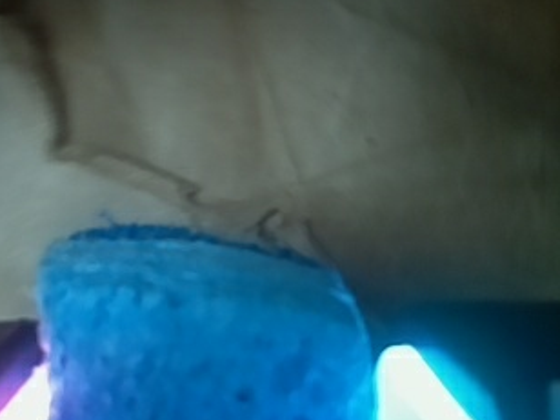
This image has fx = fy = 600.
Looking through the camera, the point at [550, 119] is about 136 mm away.
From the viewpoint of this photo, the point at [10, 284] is 122 mm away.
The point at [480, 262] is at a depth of 136 mm.
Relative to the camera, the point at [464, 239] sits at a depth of 135 mm.
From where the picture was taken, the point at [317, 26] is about 129 mm away.
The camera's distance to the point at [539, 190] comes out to 136 mm.
